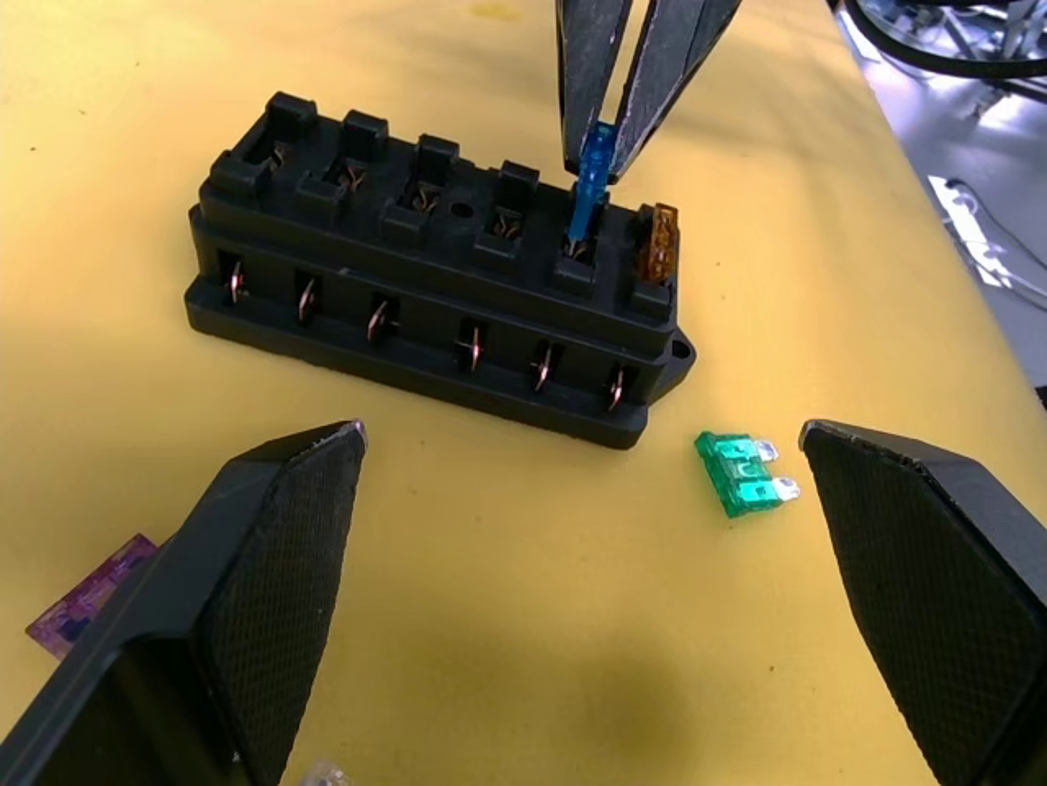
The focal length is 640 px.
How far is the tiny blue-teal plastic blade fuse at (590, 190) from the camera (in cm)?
11.9
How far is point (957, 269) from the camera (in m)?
0.196
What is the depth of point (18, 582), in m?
0.092
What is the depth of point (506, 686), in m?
0.096
